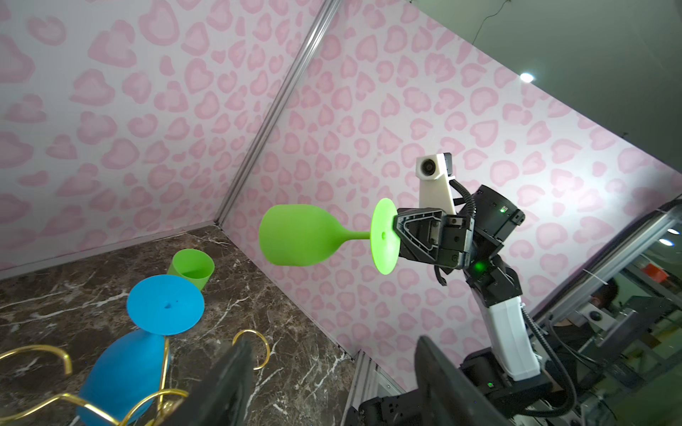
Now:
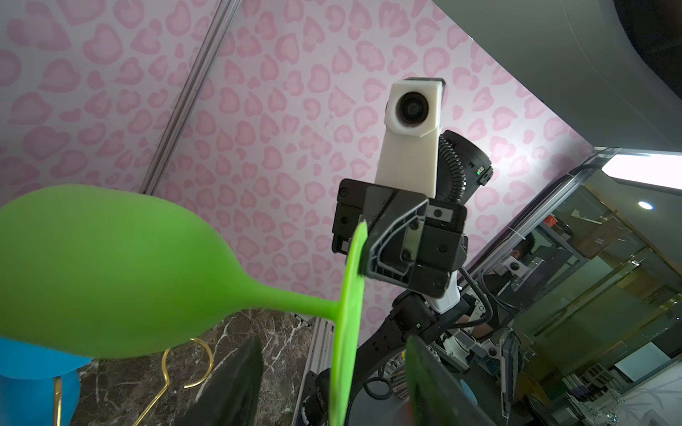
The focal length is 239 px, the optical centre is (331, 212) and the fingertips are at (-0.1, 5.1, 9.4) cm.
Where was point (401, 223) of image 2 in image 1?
[421, 216]
